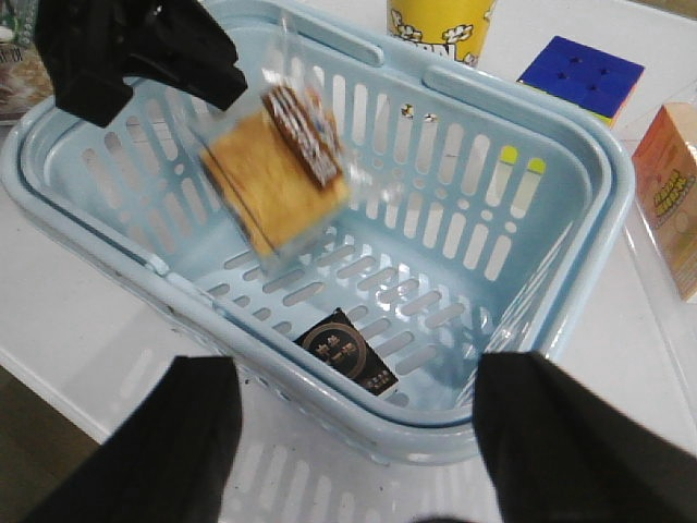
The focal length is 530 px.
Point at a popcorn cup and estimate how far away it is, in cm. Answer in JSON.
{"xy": [436, 22], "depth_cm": 48.0}
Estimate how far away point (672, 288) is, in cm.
46.1
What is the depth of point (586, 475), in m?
0.079
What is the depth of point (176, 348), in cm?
43.3
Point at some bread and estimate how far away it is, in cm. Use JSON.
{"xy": [278, 180], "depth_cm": 36.7}
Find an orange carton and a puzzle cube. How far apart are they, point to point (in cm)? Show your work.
Orange carton: pixel (670, 196), depth ≈ 46.2 cm
Puzzle cube: pixel (577, 71), depth ≈ 49.1 cm
Offset across the image ≈ 13.4 cm
Depth offset = 49.1 - 46.2 = 2.9 cm
Total distance = sqrt(offset across the image^2 + depth offset^2) = sqrt(13.4^2 + 2.9^2) = 13.7 cm
